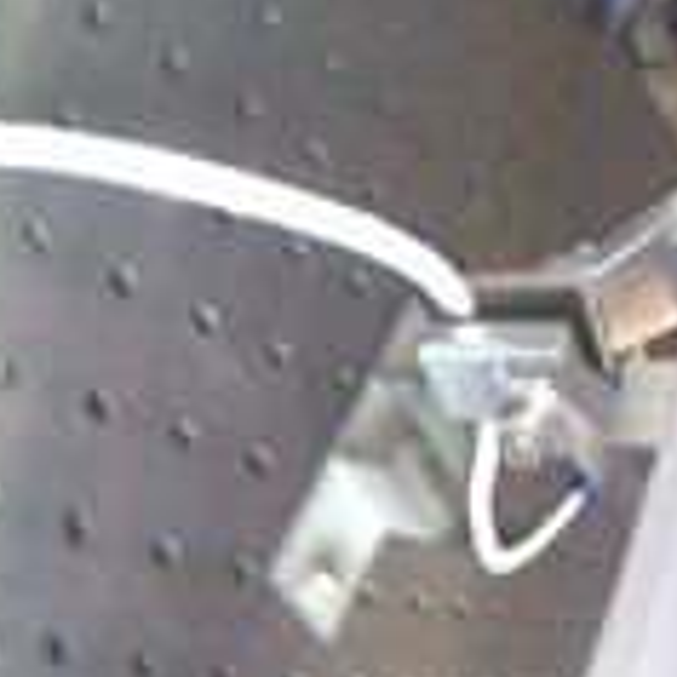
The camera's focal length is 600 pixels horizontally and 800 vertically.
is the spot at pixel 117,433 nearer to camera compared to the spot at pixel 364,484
Yes
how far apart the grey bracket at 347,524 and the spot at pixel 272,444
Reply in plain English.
I get 3.4 centimeters.
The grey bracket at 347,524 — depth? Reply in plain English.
About 18.9 centimeters from the camera.
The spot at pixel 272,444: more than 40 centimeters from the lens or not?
No
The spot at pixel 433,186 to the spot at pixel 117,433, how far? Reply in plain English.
Roughly 13.3 centimeters in a straight line.
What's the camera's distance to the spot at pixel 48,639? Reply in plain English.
Estimated at 13.2 centimeters.
